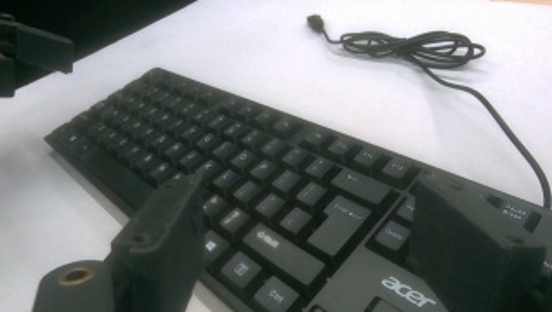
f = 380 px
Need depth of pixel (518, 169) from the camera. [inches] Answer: 9
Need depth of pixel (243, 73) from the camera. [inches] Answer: 15
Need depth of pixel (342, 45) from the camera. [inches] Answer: 15
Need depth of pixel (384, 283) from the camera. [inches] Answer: 6
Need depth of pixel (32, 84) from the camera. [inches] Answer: 18
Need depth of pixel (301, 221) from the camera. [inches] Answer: 8
